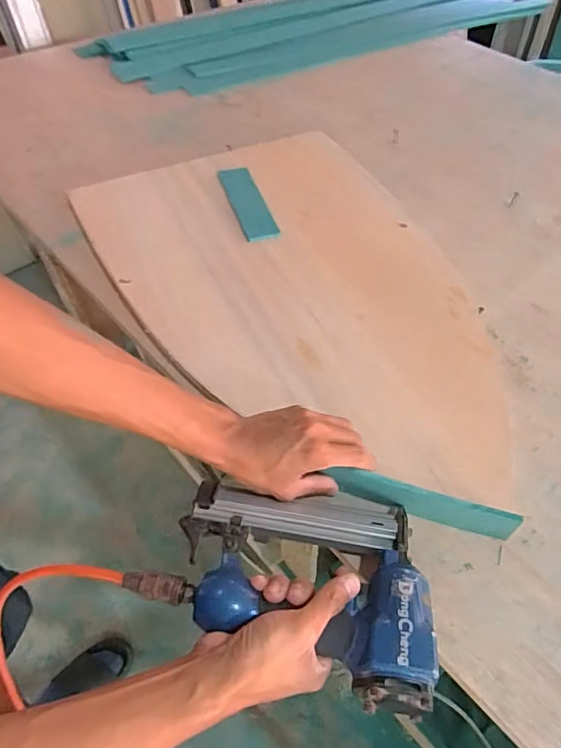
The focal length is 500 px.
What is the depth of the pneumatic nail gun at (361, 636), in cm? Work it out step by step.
Opposite edges: (191, 598), (431, 598)
Real size ≈ 20.8 cm
Apparent size = 431 − 191 = 240 px
Distance from the camera = focal length × real size / apparent size = 500 × 20.8 / 240 = 43.3 cm
